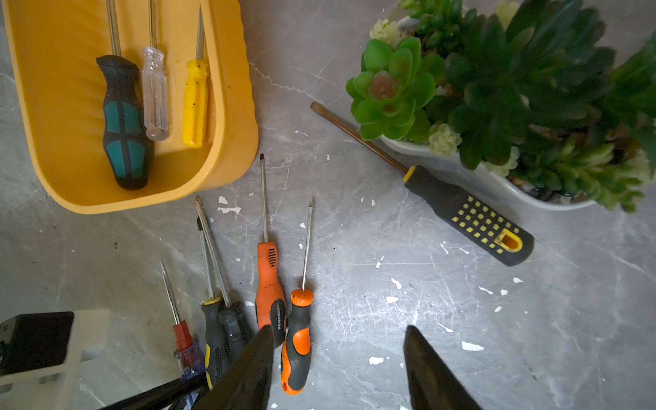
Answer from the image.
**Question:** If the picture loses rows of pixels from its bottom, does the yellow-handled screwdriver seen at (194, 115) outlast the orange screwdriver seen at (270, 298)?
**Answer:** yes

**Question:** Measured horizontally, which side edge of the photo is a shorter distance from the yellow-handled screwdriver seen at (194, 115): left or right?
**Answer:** left

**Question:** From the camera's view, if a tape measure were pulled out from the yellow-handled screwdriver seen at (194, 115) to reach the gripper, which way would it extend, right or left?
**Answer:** right

